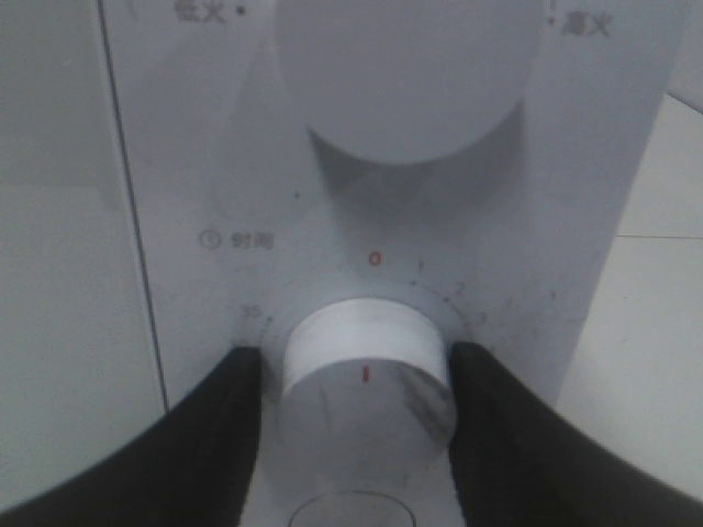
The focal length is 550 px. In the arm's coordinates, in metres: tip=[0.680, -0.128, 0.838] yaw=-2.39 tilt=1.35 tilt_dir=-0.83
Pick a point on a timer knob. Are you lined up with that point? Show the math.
Timer knob: at (366, 379)
Where the gripper would land, going straight down: (352, 385)
Gap right in the image: about 0.002 m
Gap up in the image: about -0.010 m
Image right, in the arm's axes = (cos(yaw), sin(yaw)) = (cos(-2.39), sin(-2.39)) = (-0.731, -0.683)
Image up, in the arm's axes = (-sin(yaw), cos(yaw)) = (0.683, -0.731)
Move = gap right * image right + gap up * image up = 0.002 * (-0.731, -0.683) + (-0.010) * (0.683, -0.731) = (-0.008, 0.006) m
Target = tip + move = (0.680, -0.128) + (-0.008, 0.006) = (0.672, -0.122) m
Length of the move = sqrt((-0.008)^2 + 0.006^2) = 0.010 m
Lined up (within 0.02 m)? 0.010 < 0.02, so yes
